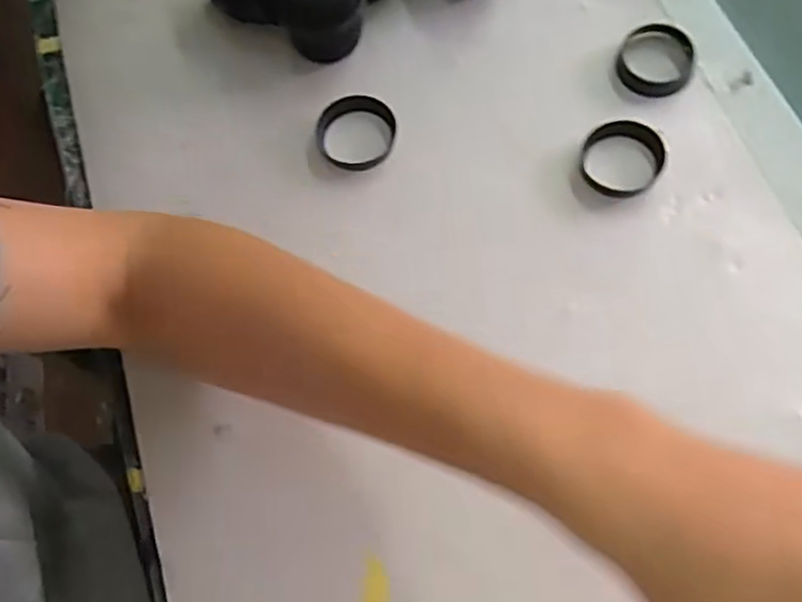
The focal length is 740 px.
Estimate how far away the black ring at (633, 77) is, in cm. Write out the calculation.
Opposite edges: (614, 60), (695, 60)
Actual size ≈ 4.5 cm
Size in pixels = 695 - 614 = 81 px
Depth = focal length * actual size / size in pixels = 740 * 4.5 / 81 = 41.1 cm
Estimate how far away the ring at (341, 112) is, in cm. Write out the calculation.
Opposite edges: (314, 131), (397, 131)
Actual size ≈ 4.5 cm
Size in pixels = 397 - 314 = 83 px
Depth = focal length * actual size / size in pixels = 740 * 4.5 / 83 = 40.1 cm
